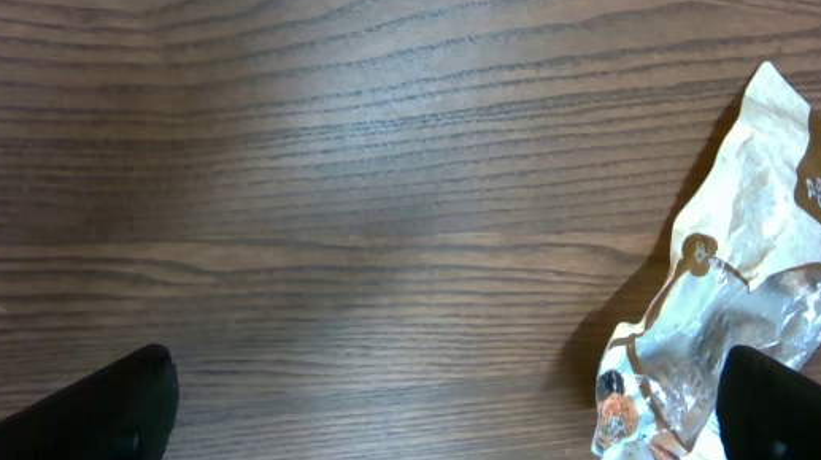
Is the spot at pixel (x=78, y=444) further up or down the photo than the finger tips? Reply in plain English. In the photo, the spot at pixel (x=78, y=444) appears further down.
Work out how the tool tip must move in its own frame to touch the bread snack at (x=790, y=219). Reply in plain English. Measured from the fingertips in the tool frame, the bread snack at (x=790, y=219) lies 18.1 centimetres to the right, 5.7 centimetres down and 16.0 centimetres forward.
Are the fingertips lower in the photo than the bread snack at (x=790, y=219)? Yes.
